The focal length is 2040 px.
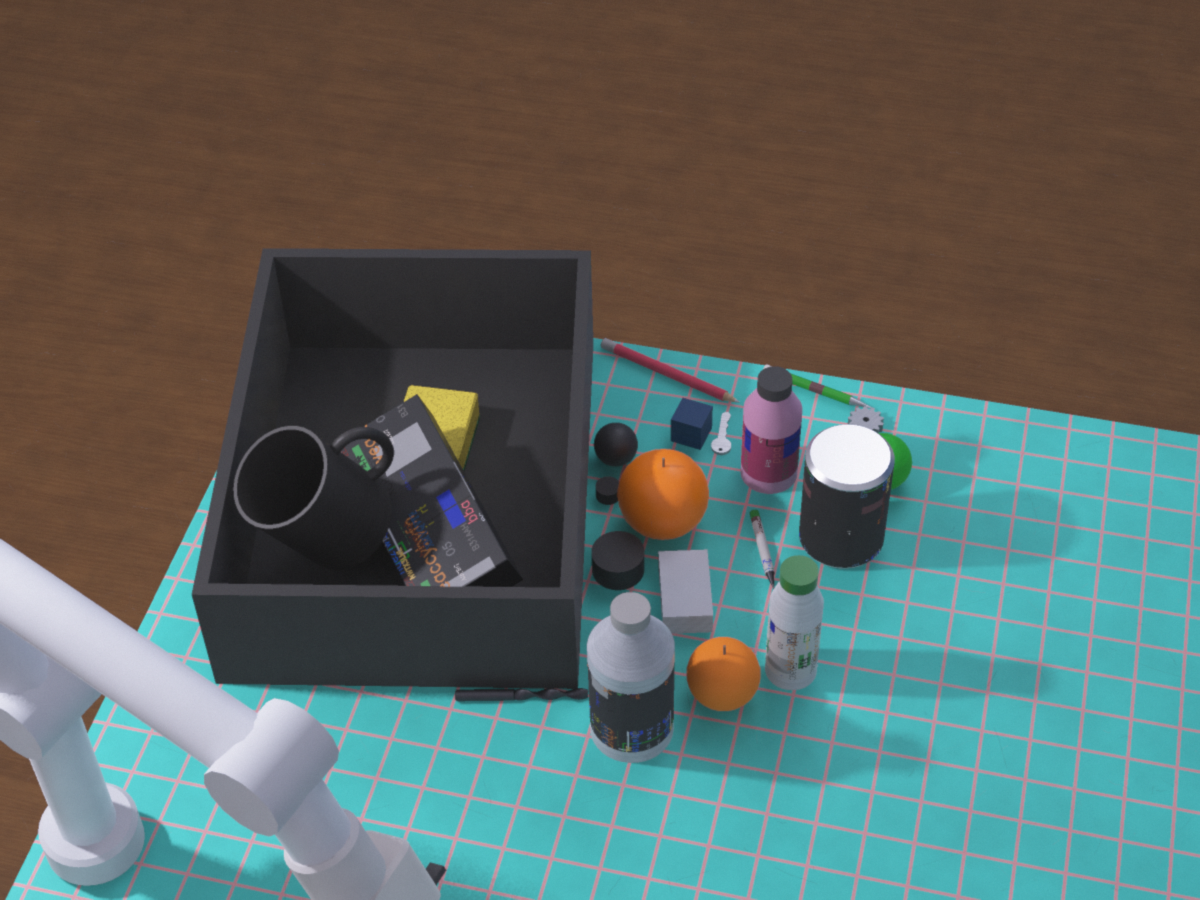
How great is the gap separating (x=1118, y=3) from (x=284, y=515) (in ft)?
7.057

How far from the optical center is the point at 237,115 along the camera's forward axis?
3221mm

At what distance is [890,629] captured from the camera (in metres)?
1.710

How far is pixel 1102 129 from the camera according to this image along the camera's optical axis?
10.362 feet

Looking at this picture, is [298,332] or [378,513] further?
[298,332]

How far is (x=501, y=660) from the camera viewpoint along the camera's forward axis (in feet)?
5.412

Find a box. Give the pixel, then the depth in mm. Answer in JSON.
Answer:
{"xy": [433, 506], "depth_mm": 1708}

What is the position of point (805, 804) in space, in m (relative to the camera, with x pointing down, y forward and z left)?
(0.278, 1.598, -0.161)

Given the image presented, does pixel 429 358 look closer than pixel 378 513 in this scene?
No

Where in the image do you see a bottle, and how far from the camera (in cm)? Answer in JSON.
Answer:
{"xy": [771, 433], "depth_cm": 175.4}

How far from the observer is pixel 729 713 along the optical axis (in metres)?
1.657

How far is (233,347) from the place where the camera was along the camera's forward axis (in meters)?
2.875

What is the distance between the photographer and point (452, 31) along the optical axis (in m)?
3.357

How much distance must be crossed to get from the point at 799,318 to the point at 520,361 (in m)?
1.037

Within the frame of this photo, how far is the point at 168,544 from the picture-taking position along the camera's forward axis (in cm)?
263.6

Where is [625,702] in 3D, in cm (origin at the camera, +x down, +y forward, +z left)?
(19.4, 156.5, -2.0)

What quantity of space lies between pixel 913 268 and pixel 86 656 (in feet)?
6.193

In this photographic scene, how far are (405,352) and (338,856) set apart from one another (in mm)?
733

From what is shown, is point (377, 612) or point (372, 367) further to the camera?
point (372, 367)
